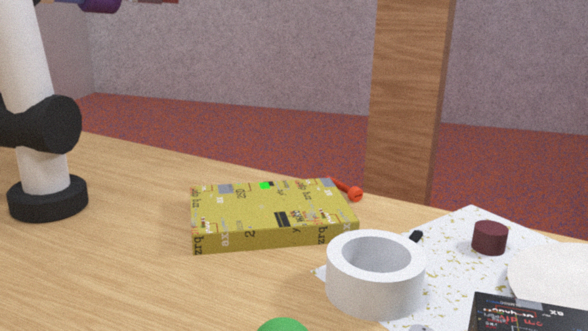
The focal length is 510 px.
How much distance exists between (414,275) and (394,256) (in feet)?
0.232

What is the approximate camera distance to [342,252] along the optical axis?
22.59 inches

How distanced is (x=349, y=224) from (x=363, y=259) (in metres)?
0.070

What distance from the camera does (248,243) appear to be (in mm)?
643

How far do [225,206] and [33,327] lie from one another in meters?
0.273

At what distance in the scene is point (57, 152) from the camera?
68.4 cm

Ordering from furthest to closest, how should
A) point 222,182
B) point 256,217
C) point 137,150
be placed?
point 137,150
point 222,182
point 256,217

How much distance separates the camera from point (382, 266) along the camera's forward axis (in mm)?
602

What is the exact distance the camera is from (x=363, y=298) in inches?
20.36

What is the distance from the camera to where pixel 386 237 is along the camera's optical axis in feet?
1.933

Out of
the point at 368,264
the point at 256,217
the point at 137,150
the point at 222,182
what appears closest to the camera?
the point at 368,264

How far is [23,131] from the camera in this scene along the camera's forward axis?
659 millimetres

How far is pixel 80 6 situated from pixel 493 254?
79.4 cm

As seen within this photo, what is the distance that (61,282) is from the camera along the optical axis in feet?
1.888

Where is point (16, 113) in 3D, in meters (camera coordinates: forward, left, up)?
(0.661, 0.360, 0.068)

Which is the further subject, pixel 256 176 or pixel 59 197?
pixel 256 176

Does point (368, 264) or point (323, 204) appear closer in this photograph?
point (368, 264)

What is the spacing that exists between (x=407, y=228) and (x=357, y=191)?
0.103 meters

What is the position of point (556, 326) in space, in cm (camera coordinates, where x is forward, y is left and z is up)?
(26.8, -13.8, -8.5)

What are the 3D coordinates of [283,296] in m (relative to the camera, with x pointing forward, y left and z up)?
(0.560, 0.012, -0.144)

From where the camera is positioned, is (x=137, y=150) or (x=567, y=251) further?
(x=137, y=150)

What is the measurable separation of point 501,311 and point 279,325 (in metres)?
0.204

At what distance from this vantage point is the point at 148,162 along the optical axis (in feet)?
3.026
